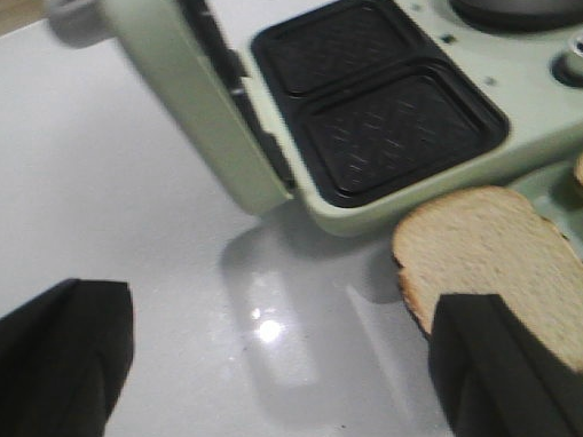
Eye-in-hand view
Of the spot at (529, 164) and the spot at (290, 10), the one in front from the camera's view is the spot at (529, 164).
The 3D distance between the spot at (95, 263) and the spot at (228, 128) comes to 25.5 cm.
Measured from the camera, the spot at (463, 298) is 10.8 cm away.
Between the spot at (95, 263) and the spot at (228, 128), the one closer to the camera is the spot at (228, 128).
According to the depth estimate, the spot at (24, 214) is 54.3 cm from the camera.
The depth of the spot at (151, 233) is 48.6 cm.
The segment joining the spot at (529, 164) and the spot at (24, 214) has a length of 45.0 cm.
